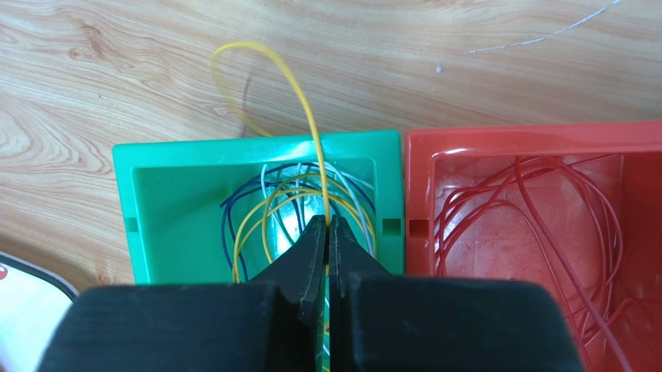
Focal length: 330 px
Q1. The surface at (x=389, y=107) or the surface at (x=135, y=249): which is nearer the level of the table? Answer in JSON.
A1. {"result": "surface at (x=389, y=107)"}

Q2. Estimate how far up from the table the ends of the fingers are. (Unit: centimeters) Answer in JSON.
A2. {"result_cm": 5.7}

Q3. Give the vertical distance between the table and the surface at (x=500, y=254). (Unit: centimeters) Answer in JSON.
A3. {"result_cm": 0.0}

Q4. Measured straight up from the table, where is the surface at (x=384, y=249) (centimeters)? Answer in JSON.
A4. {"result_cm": 7.9}

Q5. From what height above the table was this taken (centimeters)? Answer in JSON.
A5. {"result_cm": 19.8}

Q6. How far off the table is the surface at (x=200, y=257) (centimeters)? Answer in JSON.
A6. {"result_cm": 4.1}

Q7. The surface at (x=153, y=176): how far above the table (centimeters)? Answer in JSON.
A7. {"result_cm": 7.0}

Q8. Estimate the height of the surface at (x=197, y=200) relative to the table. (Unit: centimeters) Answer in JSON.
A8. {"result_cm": 4.0}

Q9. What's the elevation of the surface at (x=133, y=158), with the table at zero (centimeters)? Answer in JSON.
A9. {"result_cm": 7.9}

